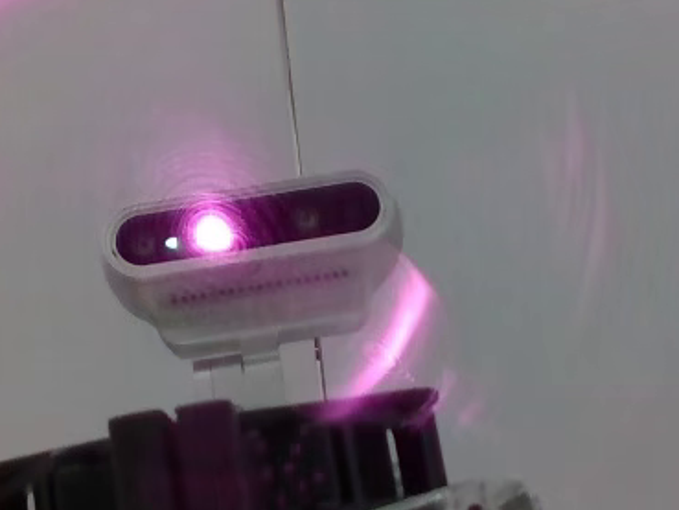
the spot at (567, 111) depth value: 0.726 metres
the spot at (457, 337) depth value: 0.726 metres
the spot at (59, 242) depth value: 0.718 metres
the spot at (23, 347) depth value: 0.715 metres
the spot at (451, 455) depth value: 0.723 metres
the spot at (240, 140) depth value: 0.721 metres
